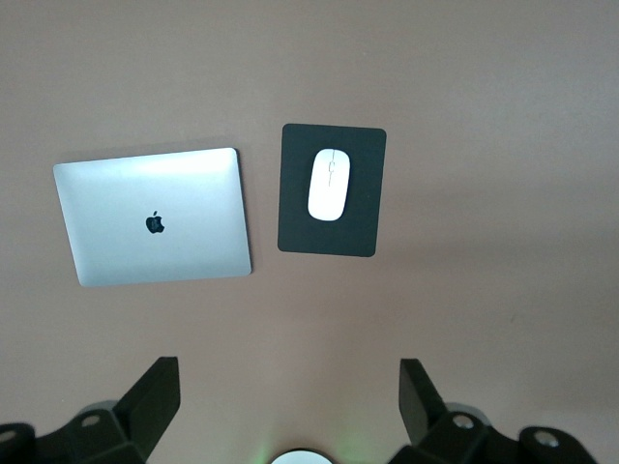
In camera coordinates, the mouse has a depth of 22.8 in.
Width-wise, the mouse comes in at 2.3 in.
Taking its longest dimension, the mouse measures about 4.5 in.
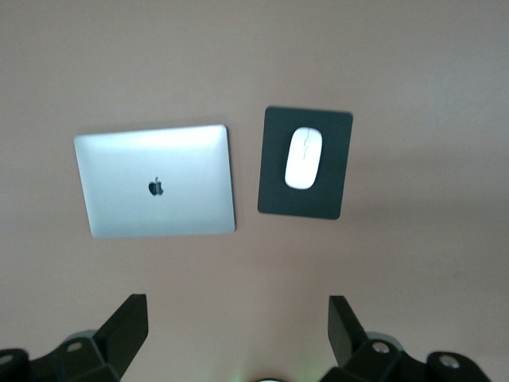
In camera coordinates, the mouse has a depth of 22.4 in.
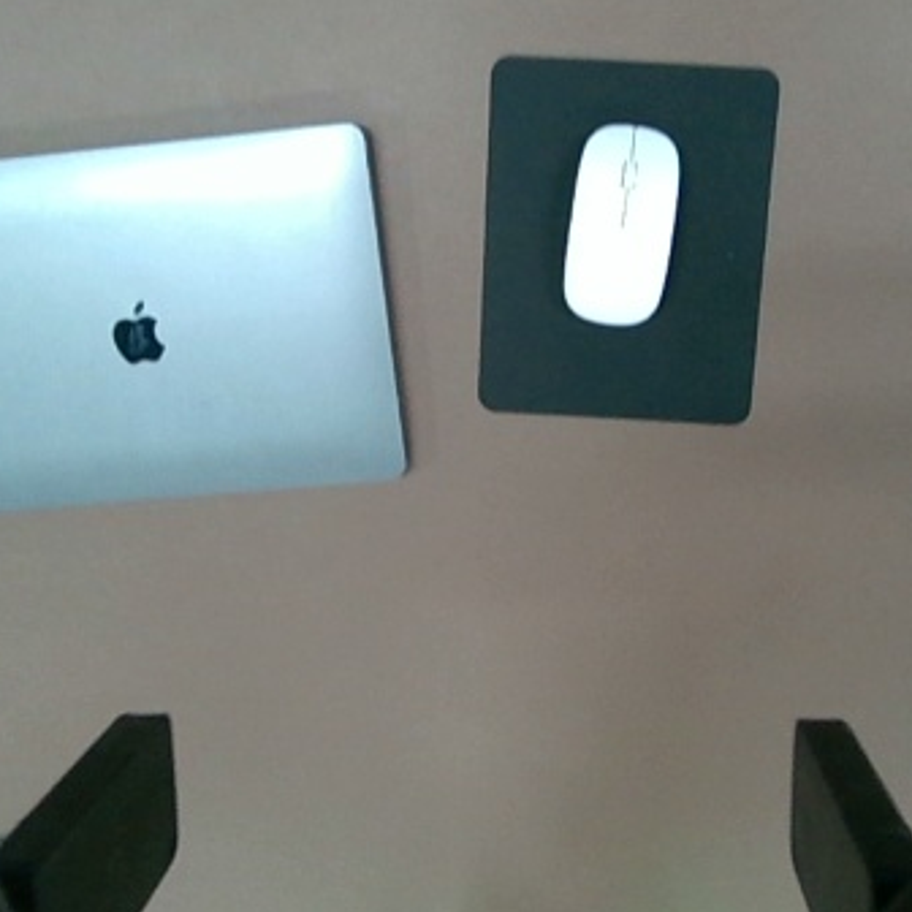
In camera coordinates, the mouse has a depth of 23.2 in.
